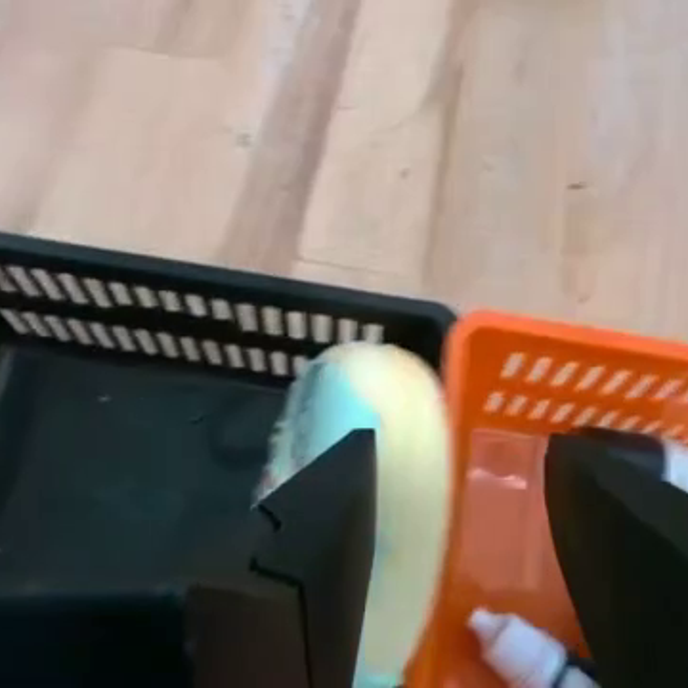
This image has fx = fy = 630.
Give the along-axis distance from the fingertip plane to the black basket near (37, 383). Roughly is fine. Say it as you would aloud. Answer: Eight centimetres.
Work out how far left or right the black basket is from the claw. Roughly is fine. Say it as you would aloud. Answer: Twelve centimetres left.
